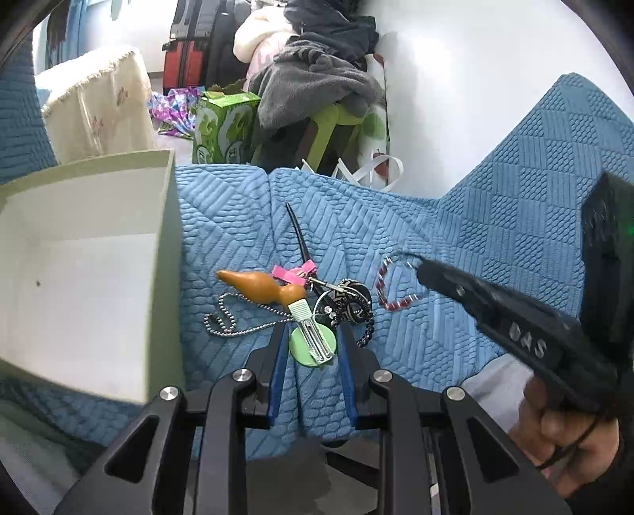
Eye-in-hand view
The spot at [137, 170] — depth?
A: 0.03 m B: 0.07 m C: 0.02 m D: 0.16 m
D
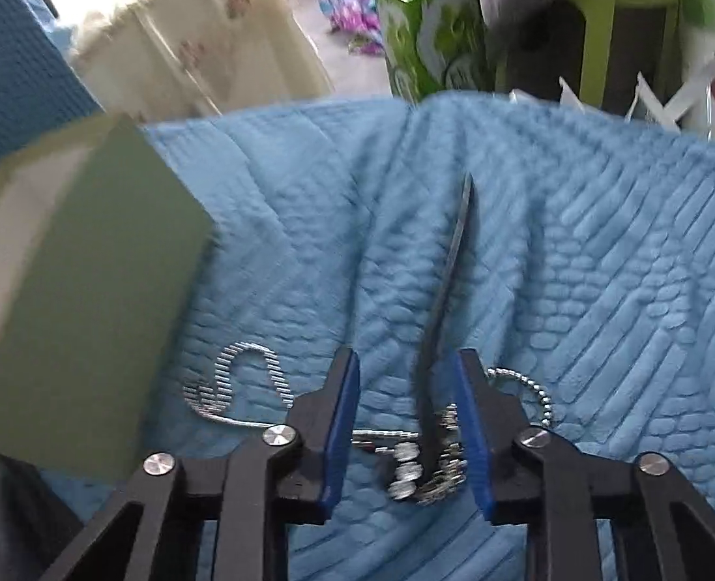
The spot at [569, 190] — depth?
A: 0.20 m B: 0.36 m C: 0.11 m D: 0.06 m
A
